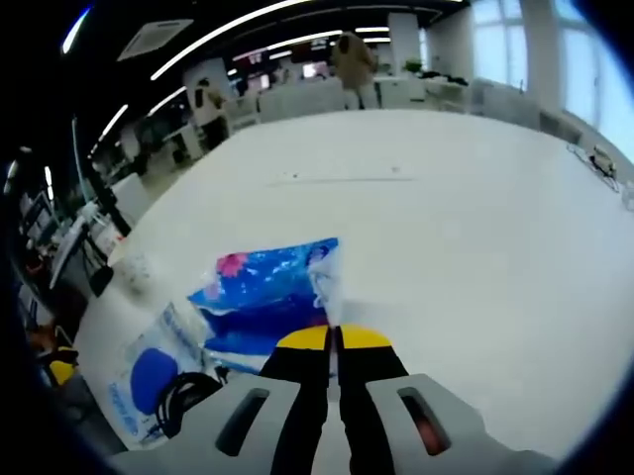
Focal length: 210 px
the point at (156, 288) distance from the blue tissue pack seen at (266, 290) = 26.8 centimetres
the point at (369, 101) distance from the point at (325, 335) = 293.6 centimetres
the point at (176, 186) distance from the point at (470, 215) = 78.3 centimetres
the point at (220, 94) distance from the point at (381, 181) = 339.7 centimetres
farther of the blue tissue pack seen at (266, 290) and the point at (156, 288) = The point at (156, 288)
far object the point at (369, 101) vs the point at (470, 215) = The point at (369, 101)
